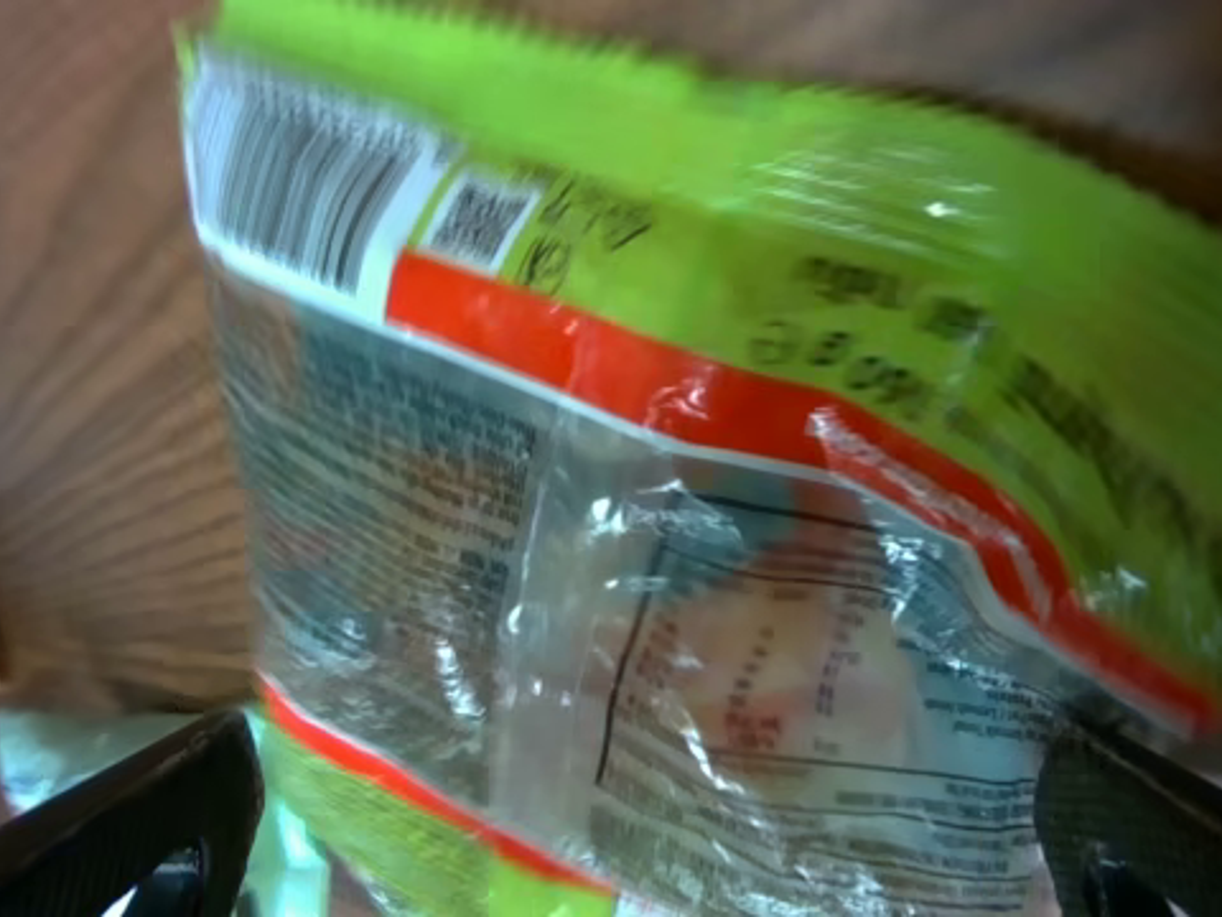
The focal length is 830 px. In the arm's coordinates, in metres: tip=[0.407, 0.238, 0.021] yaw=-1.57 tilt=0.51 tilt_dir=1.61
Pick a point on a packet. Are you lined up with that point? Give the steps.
Packet: at (808, 454)
Spot straight below the gripper: (662, 732)
Error right in the picture ≈ 0.012 m
Error up in the picture ≈ 0.036 m
Picture right, in the arm's axes = (cos(yaw), sin(yaw)) = (cos(-1.57), sin(-1.57)) = (0.001, -1.000)
Picture up, in the arm's axes = (-sin(yaw), cos(yaw)) = (1.000, 0.001)
Move = error right × picture right + error up × picture up = 0.012 × (0.001, -1.000) + 0.036 × (1.000, 0.001) = (0.036, -0.012) m
Goal = tip + move = (0.407, 0.238) + (0.036, -0.012) = (0.443, 0.226) m
Distance to move = √(0.036² + (-0.012)²) = 0.038 m
Lined up (within 0.02 m)? 0.038 ≥ 0.02, so no
